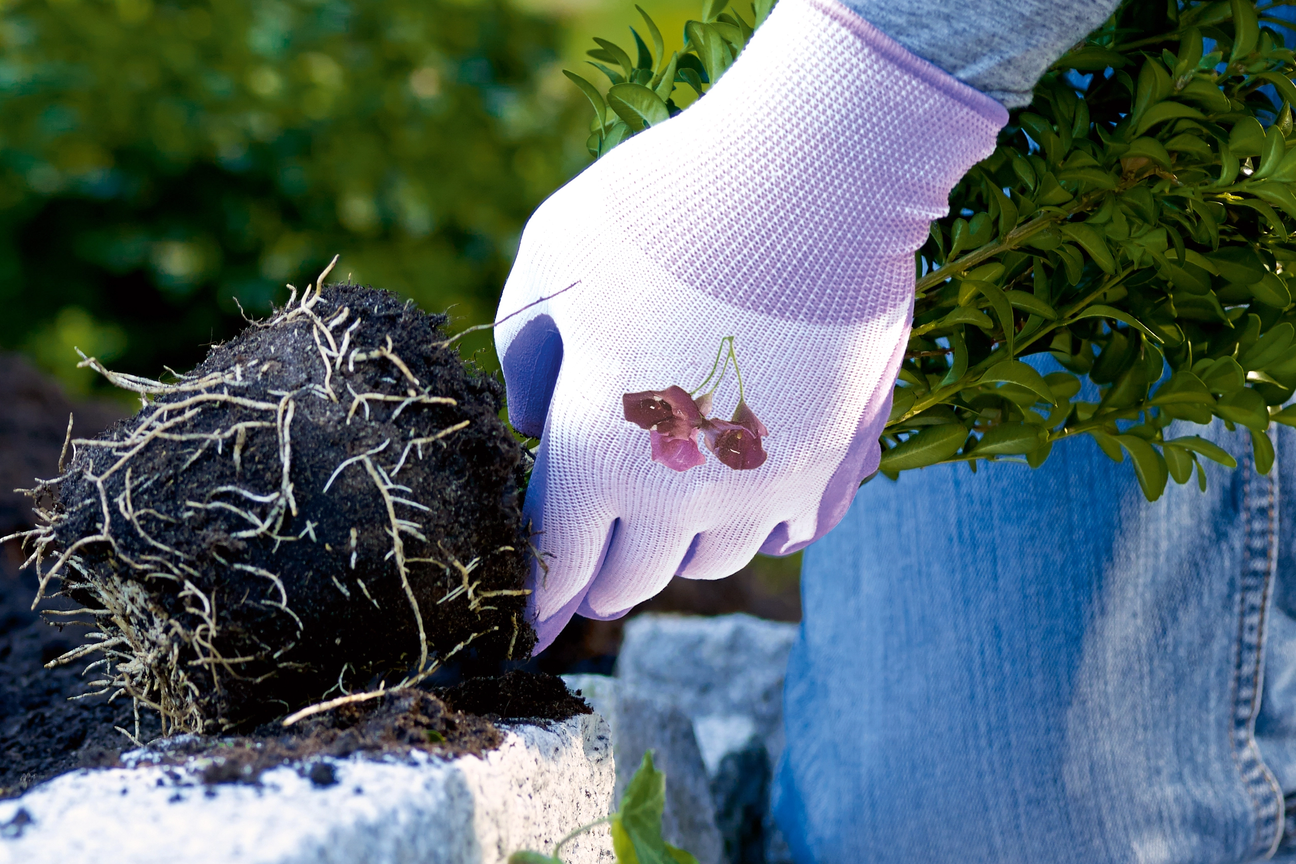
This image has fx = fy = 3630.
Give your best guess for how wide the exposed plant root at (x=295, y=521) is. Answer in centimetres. 13.2 cm
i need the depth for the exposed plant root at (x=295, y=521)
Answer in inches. 37.7 in
